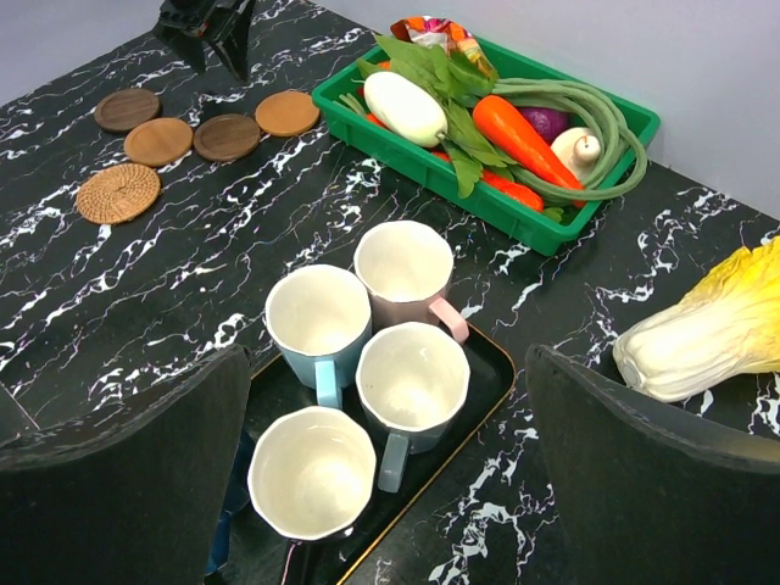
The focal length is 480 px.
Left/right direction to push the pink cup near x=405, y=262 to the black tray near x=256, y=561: left.
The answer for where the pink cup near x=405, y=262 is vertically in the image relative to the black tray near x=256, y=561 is up.
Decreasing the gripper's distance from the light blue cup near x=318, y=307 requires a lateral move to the left.
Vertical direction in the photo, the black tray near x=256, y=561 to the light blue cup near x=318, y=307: up.
